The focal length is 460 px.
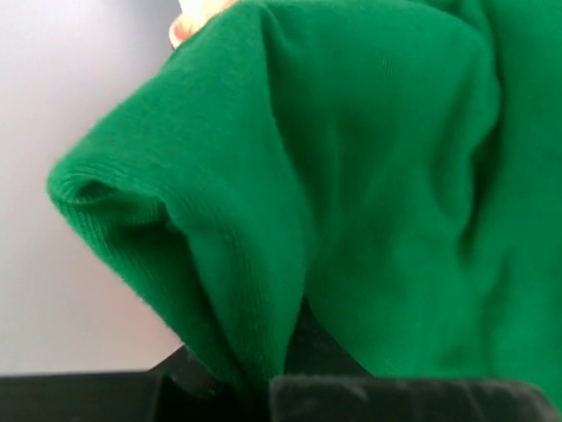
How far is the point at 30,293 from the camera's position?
0.213 meters

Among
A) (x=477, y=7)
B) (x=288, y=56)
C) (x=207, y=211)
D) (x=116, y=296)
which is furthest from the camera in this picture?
(x=116, y=296)

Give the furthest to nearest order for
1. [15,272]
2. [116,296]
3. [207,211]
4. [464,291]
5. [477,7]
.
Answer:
[116,296]
[15,272]
[464,291]
[477,7]
[207,211]

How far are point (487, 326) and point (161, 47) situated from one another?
0.225 meters

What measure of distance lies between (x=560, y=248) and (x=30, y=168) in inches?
8.62

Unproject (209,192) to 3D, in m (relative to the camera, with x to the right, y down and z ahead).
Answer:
(-0.011, -0.003, 0.073)

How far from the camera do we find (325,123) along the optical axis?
0.373ft

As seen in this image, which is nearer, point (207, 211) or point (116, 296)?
point (207, 211)

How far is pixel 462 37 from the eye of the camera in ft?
0.408

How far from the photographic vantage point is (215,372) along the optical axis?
0.064 metres

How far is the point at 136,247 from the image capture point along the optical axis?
3.02 inches

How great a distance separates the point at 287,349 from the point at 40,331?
0.179m

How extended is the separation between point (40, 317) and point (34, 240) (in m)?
0.036

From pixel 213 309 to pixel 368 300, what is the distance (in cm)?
7.1

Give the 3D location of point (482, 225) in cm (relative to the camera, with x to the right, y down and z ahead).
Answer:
(6.3, 0.4, 14.2)

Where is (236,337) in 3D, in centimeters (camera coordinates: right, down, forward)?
(-0.7, 2.1, 7.5)

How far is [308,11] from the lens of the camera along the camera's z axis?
0.360 feet

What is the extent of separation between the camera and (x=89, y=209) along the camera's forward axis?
0.238 ft

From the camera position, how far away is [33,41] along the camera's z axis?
222mm

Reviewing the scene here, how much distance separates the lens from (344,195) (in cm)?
12.4

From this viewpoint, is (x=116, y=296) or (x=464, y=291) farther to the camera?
(x=116, y=296)

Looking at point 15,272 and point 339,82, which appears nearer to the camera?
point 339,82
